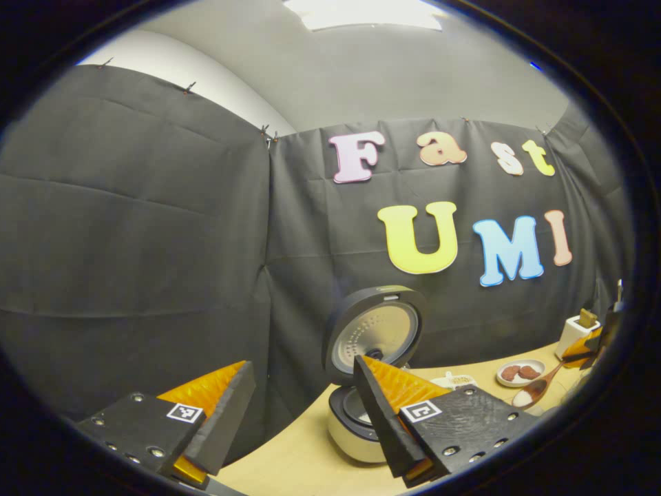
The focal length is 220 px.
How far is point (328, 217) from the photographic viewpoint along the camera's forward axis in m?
0.980

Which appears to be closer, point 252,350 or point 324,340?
point 324,340

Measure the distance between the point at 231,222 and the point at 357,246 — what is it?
21.32 inches

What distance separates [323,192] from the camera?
3.338 ft

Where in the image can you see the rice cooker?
(359, 420)

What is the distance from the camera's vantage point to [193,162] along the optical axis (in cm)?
69.2

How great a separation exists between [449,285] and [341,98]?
104.13 inches

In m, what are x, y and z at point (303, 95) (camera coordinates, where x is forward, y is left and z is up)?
(2.080, 0.248, 2.136)

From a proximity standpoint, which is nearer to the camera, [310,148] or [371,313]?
[371,313]

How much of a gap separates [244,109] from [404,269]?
2.215 m

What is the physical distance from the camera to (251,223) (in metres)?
0.967

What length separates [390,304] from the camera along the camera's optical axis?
401 mm

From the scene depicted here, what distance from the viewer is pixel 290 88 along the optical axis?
6.337 feet

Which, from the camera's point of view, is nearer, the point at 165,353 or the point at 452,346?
the point at 165,353

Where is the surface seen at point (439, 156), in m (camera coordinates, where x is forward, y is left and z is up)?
(0.909, -0.556, 0.511)

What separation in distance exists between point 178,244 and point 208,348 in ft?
1.423

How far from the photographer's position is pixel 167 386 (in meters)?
0.418

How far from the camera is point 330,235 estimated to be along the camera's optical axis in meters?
0.958
